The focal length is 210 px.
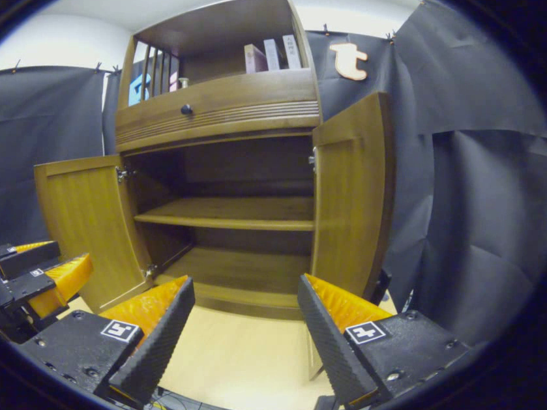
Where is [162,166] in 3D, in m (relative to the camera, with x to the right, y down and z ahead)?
(-0.424, -0.168, 0.708)

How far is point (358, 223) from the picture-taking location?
0.648 feet

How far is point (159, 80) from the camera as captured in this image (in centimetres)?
60.8

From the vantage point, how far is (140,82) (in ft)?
2.720

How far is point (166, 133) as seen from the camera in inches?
17.36

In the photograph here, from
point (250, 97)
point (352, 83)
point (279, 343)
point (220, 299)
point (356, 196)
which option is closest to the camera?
point (356, 196)

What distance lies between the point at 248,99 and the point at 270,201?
380 mm

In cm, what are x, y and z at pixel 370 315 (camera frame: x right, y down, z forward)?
(5.5, 6.8, 9.0)

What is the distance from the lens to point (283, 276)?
71.8cm

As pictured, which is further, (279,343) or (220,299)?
(220,299)

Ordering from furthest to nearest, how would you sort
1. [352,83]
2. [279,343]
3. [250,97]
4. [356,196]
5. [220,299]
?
[352,83] → [220,299] → [279,343] → [250,97] → [356,196]

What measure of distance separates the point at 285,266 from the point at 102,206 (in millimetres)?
685

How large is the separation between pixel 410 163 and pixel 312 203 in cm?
65.8

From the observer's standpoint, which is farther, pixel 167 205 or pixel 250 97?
pixel 167 205

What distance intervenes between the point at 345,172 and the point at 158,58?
0.934m

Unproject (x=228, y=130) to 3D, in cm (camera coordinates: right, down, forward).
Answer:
(-9.4, -18.2, 41.5)

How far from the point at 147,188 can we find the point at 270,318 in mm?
657

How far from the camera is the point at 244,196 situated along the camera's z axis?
0.751 m

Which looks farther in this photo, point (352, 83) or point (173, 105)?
point (352, 83)

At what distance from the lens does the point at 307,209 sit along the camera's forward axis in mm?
567

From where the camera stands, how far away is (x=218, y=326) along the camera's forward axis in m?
0.545

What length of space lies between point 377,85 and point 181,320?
3.905ft

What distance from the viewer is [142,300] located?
0.312 feet
